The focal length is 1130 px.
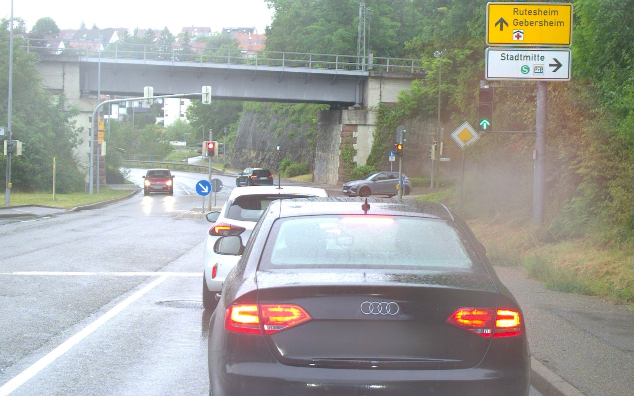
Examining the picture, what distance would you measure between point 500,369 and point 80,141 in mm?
63453

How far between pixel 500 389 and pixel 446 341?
387 millimetres

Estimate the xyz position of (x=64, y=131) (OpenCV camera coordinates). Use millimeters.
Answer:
(-14427, -3599, 65087)

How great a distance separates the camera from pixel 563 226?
18722 mm

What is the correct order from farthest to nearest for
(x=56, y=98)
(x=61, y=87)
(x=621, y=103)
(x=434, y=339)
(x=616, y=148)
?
1. (x=61, y=87)
2. (x=56, y=98)
3. (x=621, y=103)
4. (x=616, y=148)
5. (x=434, y=339)

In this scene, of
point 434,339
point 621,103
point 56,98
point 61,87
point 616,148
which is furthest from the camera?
point 61,87

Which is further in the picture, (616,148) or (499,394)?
(616,148)

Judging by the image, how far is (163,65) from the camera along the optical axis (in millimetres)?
78221

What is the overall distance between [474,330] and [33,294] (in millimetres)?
10016

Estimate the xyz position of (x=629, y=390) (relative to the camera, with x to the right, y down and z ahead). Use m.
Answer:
(2.21, 1.37, 7.94)

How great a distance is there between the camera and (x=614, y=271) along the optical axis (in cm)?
1591

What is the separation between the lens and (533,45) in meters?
21.2

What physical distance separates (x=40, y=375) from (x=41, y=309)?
4451 millimetres

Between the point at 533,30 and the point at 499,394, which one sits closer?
the point at 499,394

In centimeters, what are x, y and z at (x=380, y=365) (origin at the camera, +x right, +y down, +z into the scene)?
(32, 83, 554)

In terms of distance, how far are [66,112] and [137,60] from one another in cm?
1072

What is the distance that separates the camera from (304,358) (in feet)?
18.2

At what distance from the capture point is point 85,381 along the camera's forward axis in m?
8.43

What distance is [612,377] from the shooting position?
8.50 meters

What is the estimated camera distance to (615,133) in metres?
19.8

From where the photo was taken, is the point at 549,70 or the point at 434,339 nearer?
the point at 434,339

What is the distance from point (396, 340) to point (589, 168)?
16.8 metres

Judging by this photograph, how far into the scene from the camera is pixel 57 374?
872 centimetres
